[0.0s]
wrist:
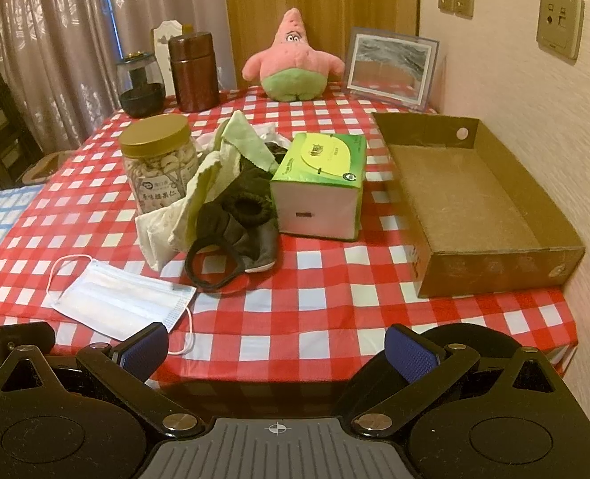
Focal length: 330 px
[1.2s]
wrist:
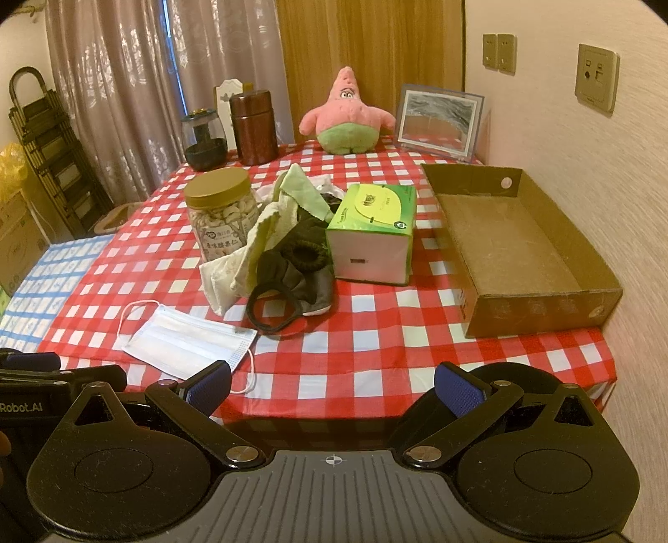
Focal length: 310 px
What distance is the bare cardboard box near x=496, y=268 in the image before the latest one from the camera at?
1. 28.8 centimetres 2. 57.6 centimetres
1
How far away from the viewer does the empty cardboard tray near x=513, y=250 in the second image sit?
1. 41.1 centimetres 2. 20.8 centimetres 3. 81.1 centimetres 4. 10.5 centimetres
1
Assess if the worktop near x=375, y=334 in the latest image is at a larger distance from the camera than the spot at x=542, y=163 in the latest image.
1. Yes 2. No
2
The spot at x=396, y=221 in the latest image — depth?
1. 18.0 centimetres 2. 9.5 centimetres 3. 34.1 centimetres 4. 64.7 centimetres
3
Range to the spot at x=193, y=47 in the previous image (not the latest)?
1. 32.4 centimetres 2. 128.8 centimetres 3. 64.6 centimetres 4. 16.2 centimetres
3
